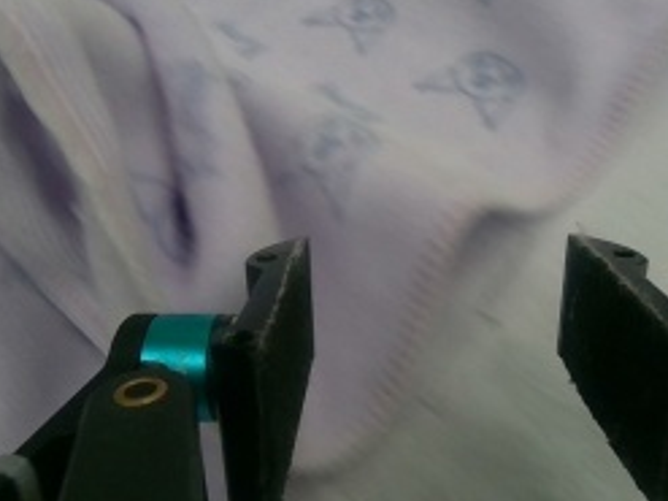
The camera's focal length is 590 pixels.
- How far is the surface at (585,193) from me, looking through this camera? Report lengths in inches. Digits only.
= 5.5
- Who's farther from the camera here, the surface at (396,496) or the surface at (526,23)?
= surface at (526,23)
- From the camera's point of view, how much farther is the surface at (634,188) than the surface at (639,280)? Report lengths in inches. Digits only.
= 2.3
